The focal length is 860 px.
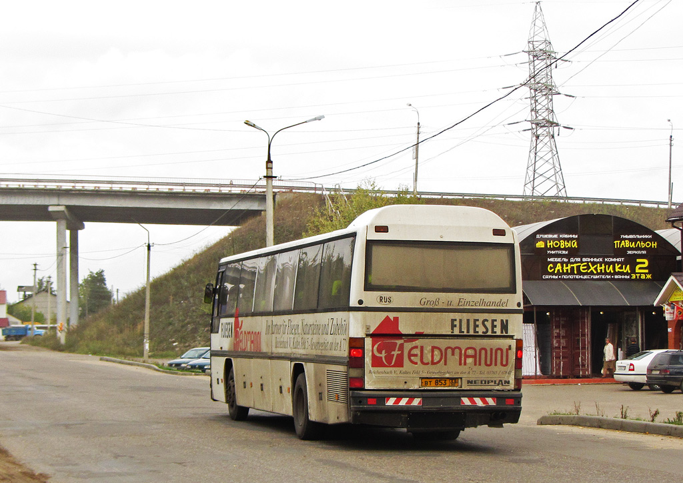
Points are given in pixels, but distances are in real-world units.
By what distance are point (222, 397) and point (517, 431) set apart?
633cm

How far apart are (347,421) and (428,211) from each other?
127 inches

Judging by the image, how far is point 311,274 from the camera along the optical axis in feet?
45.3

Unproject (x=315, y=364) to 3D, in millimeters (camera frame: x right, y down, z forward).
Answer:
(-403, 1883, 13211)

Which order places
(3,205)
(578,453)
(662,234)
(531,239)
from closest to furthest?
(578,453) < (531,239) < (662,234) < (3,205)

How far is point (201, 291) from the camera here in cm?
6600

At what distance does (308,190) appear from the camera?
72.2 m

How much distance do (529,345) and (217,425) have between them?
67.9ft

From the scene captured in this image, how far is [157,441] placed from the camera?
1288 cm

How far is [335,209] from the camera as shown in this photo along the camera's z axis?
62.4m

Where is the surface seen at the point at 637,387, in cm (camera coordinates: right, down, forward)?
(1004, 497, 2930)

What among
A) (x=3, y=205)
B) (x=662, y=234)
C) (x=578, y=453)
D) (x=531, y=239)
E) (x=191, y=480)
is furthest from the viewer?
(x=3, y=205)

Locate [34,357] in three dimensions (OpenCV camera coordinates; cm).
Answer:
(-1815, 688, 5100)

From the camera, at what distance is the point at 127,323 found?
67750 mm

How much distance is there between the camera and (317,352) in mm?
13133

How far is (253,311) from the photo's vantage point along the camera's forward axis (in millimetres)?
16562

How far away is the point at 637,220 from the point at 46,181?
1923 inches

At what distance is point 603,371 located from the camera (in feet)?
113

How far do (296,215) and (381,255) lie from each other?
60.4 m

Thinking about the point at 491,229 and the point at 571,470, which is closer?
the point at 571,470

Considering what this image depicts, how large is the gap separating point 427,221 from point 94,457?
5.60 meters

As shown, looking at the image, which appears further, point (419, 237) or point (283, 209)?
point (283, 209)

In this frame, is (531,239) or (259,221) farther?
(259,221)
